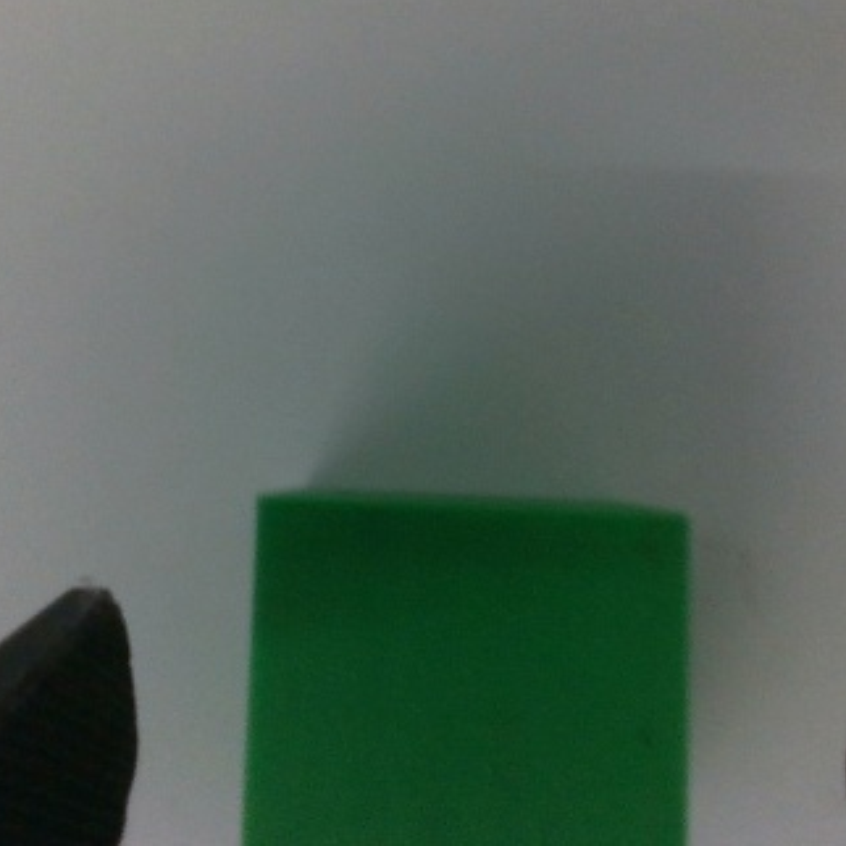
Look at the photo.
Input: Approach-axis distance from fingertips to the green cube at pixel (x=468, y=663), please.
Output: Around 0.019 m
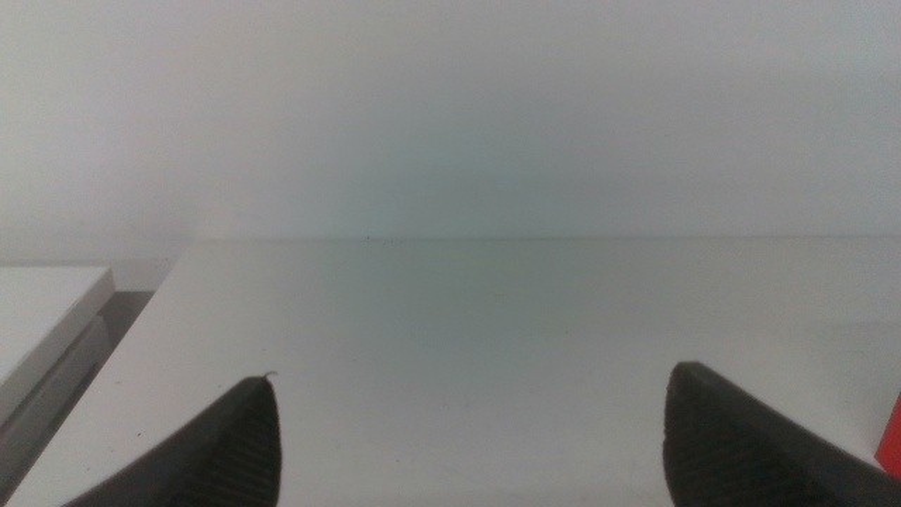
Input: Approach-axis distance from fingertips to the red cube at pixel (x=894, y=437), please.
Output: Around 0.195 m
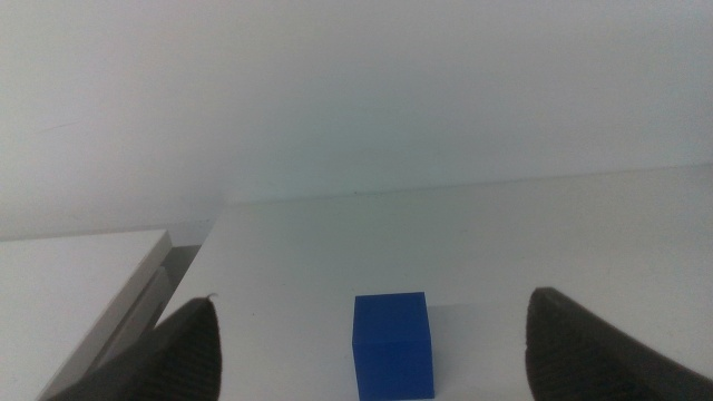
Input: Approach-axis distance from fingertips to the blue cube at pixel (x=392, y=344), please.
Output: Around 0.158 m
